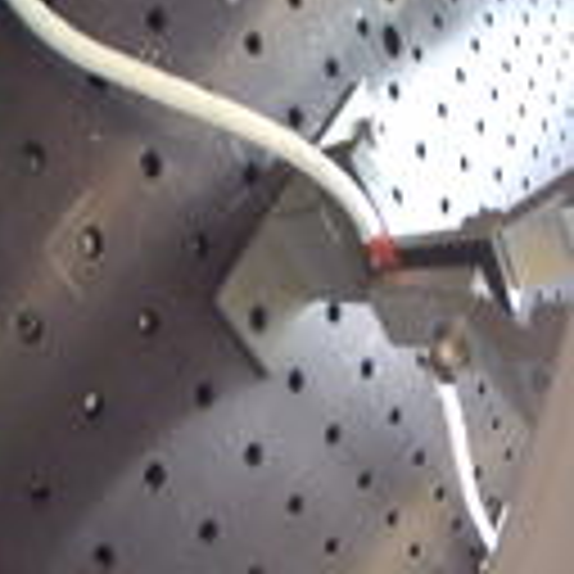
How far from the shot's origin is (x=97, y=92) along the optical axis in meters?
0.126

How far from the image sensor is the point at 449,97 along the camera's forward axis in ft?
0.717

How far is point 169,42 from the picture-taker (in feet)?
0.448

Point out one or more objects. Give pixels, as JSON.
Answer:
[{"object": "cable", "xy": [201, 106]}]

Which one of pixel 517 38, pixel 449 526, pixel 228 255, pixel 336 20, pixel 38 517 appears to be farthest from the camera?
pixel 517 38

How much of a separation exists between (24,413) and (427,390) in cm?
16.5

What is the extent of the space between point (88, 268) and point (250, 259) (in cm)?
5.1

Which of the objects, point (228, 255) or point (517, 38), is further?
point (517, 38)

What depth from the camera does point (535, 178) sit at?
276 millimetres

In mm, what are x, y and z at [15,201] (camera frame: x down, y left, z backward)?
(-17, 72, -112)

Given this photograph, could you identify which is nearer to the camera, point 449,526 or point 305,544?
point 305,544

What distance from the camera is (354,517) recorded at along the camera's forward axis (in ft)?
0.603

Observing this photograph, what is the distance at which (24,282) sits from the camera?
4.49 inches

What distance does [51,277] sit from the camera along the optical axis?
118 mm

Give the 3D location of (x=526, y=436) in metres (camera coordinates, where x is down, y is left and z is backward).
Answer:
(0.072, -0.153, -0.273)

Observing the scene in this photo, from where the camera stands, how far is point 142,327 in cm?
14.0

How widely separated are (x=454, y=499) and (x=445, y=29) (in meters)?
0.180

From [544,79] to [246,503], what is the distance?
288 millimetres
